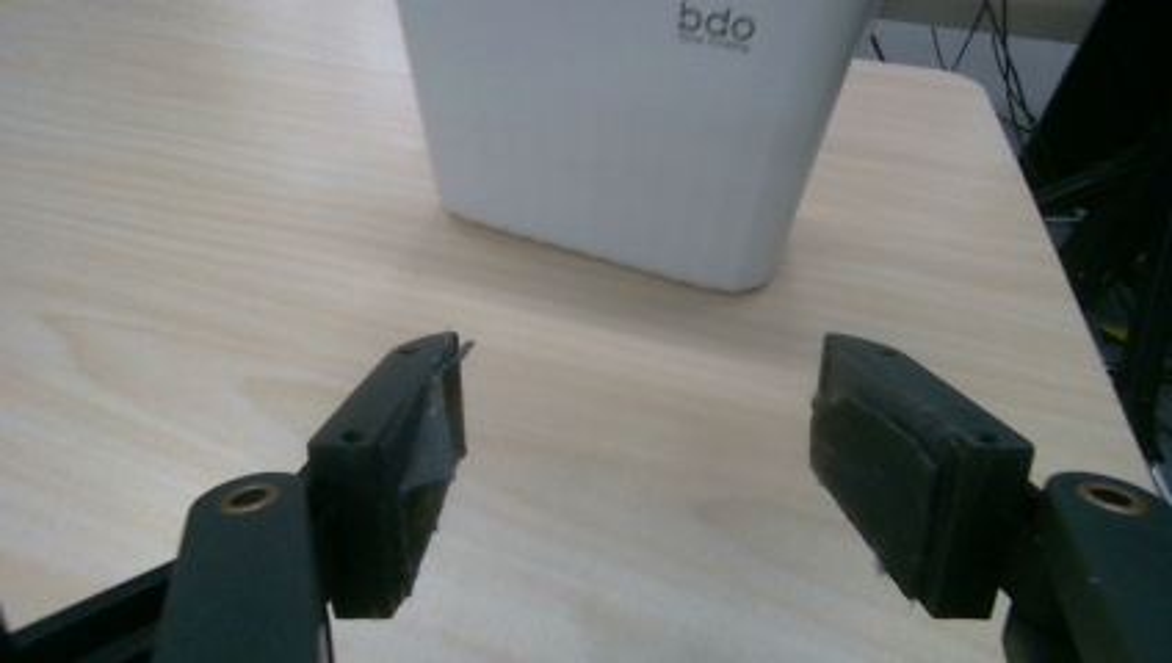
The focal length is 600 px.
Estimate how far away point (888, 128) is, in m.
0.327
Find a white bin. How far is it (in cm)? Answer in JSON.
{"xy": [628, 114], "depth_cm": 18.7}
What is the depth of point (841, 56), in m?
0.162
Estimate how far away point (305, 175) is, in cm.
27.8
